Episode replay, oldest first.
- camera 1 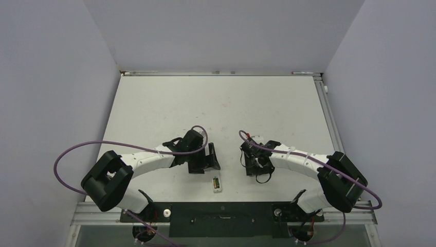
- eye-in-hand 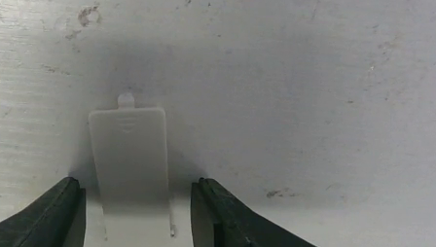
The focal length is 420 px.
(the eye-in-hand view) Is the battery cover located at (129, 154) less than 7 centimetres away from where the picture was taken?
nope
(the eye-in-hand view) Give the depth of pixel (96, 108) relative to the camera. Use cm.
12.8 centimetres
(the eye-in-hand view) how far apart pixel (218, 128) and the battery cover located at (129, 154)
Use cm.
3.1 centimetres
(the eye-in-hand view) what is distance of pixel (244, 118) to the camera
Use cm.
13.9 centimetres
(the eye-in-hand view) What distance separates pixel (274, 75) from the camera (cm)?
13.2 centimetres
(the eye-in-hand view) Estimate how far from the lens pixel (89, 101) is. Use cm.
12.7 centimetres
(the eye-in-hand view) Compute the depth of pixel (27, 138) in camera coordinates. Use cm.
13.0 centimetres
